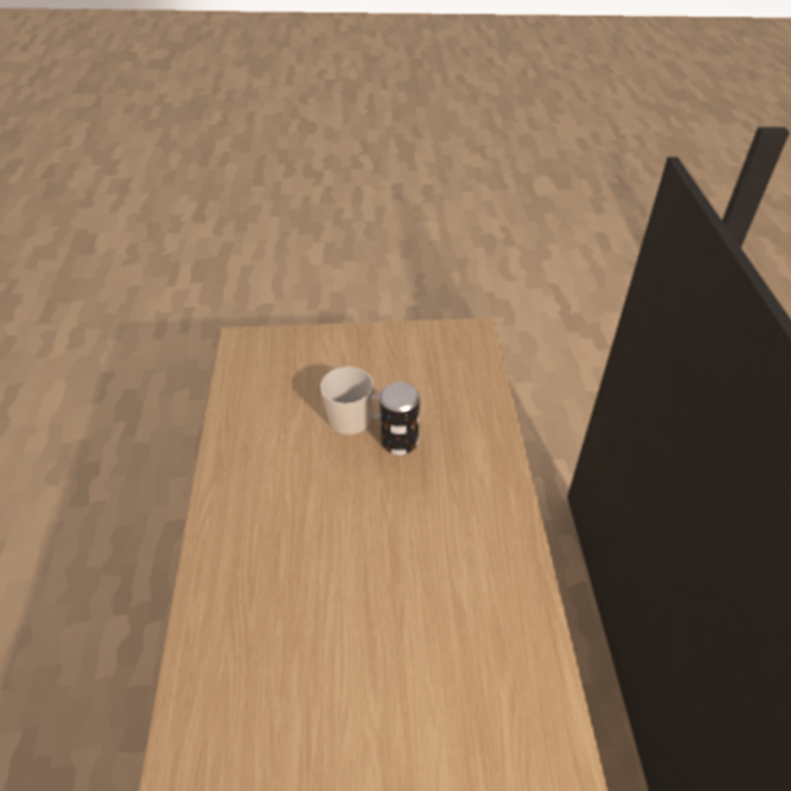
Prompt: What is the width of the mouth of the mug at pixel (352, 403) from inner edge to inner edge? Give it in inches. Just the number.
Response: 3

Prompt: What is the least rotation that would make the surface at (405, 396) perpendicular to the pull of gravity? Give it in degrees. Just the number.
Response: 0

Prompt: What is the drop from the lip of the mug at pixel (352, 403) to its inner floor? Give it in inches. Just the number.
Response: 3

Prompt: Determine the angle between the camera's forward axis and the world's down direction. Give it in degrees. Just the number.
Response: 43

